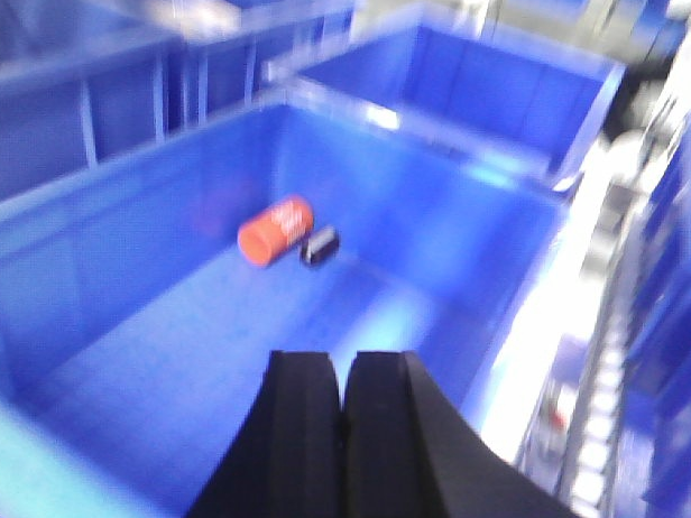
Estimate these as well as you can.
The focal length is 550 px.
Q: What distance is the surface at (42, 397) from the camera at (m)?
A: Roughly 0.431 m from the viewpoint.
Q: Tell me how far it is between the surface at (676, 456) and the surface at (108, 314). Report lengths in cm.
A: Best guess: 46.3 cm.
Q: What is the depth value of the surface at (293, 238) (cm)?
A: It's roughly 60.0 cm from the lens.
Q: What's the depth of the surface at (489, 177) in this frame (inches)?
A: The camera is 20.6 in from the surface at (489, 177).
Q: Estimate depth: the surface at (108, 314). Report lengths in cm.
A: 47.4 cm or so.
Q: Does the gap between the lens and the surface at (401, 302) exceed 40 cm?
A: Yes
